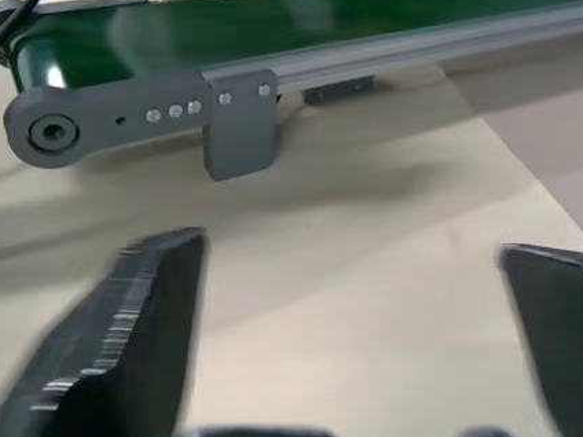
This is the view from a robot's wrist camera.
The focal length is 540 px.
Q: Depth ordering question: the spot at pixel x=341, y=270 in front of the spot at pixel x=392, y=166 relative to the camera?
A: Yes
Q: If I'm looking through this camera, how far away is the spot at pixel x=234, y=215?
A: About 311 mm
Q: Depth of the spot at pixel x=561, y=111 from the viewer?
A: About 427 mm
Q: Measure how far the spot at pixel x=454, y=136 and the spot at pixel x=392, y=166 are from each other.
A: About 66 mm
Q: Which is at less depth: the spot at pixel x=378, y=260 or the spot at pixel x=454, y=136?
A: The spot at pixel x=378, y=260
